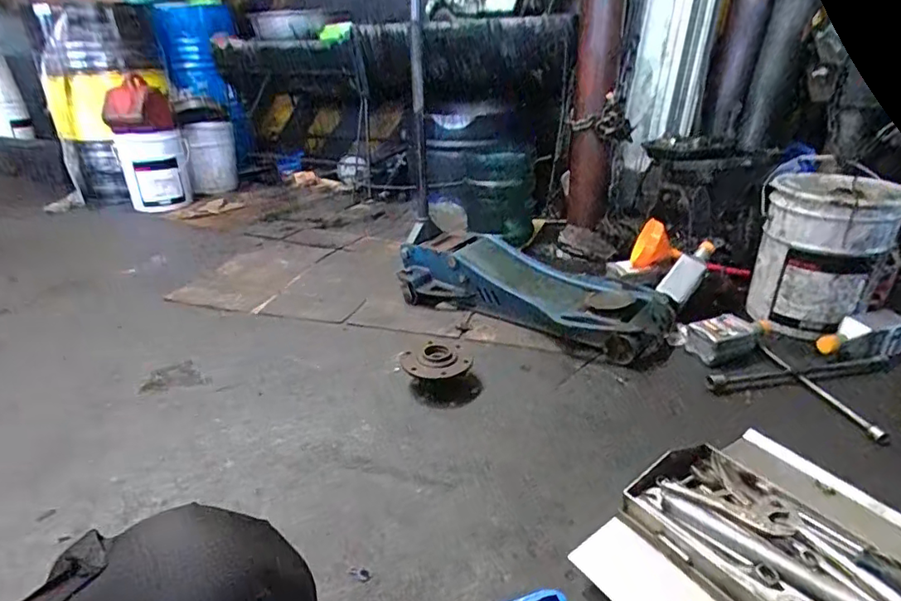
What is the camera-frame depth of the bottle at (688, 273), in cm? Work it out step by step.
Opposite edges: (710, 241), (668, 297)
Real size across the line of sight: about 19.5 cm
Size in pixels = sqrt((710 - 668)^2 + (297 - 241)^2) = 70 px
Focal length: about 560 px
Depth = focal length * real size / size in pixels = 560 * 19.5 / 70 = 156.0 cm
